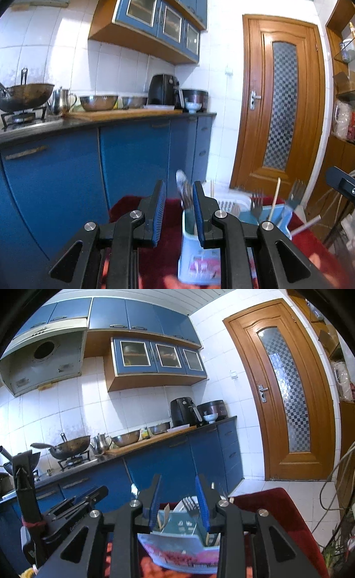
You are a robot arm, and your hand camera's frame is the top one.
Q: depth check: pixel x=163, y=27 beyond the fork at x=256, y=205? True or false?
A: True.
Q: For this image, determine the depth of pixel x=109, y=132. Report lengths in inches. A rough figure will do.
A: Around 22 in.
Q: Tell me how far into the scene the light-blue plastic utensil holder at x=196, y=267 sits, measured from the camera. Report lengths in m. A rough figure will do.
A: It's 0.18 m away.
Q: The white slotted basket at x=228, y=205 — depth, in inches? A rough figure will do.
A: 14 in.
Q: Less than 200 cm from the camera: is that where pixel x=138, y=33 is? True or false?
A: True.
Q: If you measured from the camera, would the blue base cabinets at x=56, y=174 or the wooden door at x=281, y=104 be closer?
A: Pretty sure it's the blue base cabinets.
